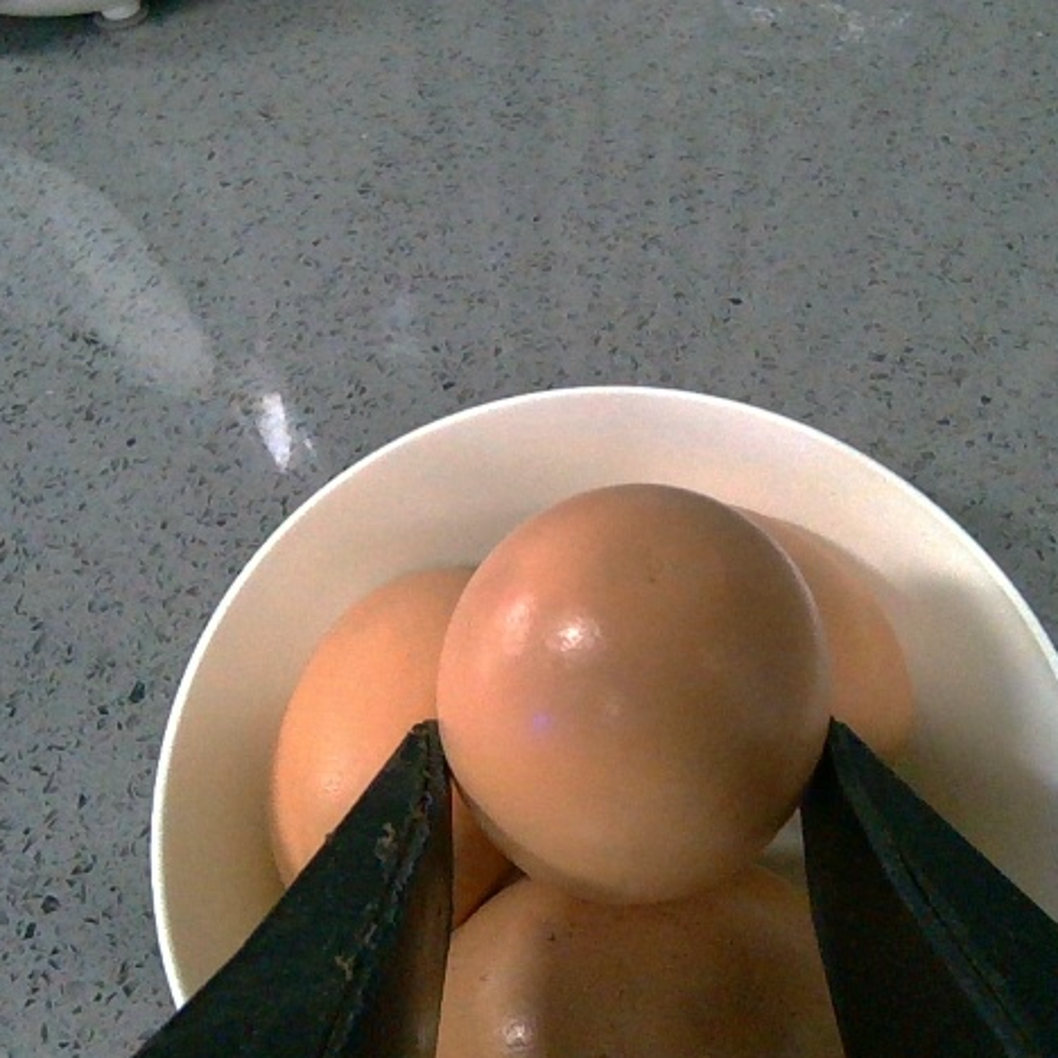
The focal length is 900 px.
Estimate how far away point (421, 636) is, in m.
0.128
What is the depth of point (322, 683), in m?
0.128
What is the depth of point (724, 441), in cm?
14.2
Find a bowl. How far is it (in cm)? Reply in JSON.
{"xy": [1002, 756], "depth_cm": 12.1}
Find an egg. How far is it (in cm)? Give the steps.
Pixel: (636, 672)
Opposite edges: (593, 490), (674, 896)
Size in the image = √((674 - 593)² + (896 - 490)²) = 414 px
Actual size ≈ 4.1 cm
Depth = focal length × actual size / size in the image = 900 × 4.1 / 414 = 8.9 cm
